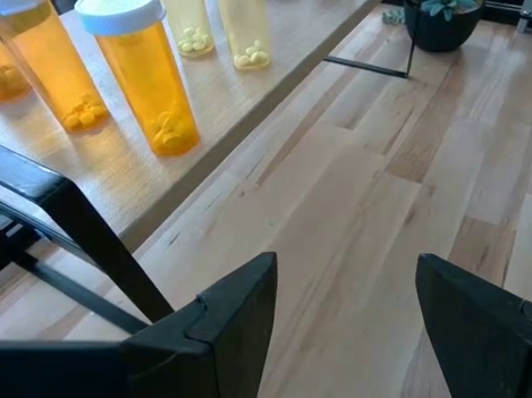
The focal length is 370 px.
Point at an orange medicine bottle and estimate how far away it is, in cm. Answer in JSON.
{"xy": [125, 24], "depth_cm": 13.3}
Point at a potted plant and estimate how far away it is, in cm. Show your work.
Location: (455, 26)
Edges: (406, 26), (475, 26)
Apparent size = 475 - 406 = 69 px
True size ≈ 8.7 cm
Depth = focal length * true size / apparent size = 370 * 8.7 / 69 = 46.7 cm
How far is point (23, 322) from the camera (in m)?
0.272
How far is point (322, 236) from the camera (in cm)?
31.4
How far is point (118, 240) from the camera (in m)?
0.132
